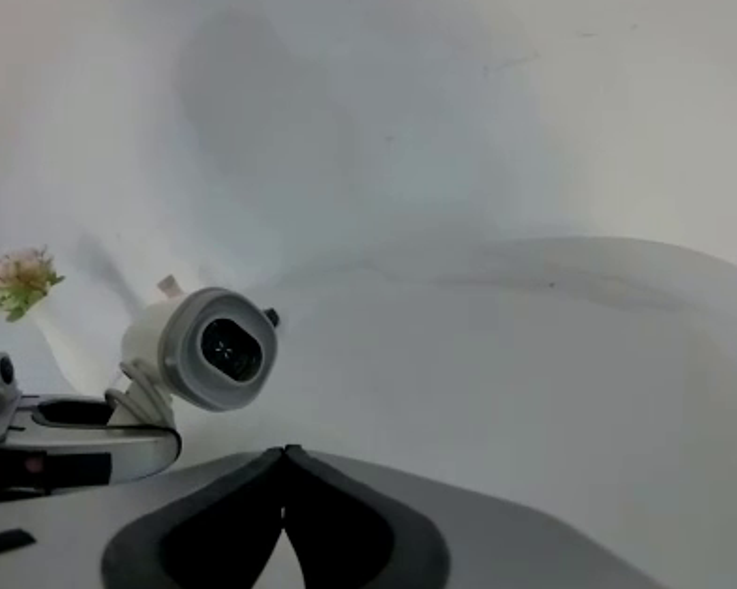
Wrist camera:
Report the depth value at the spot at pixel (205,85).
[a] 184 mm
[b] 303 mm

b

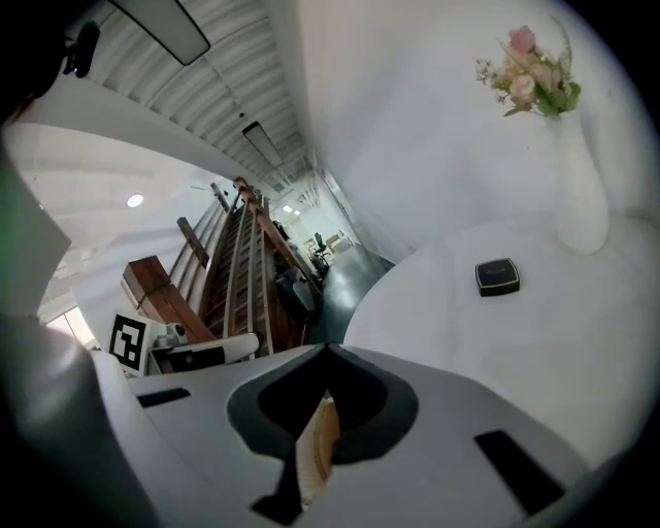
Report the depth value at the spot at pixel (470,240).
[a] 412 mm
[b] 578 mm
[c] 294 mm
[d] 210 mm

c

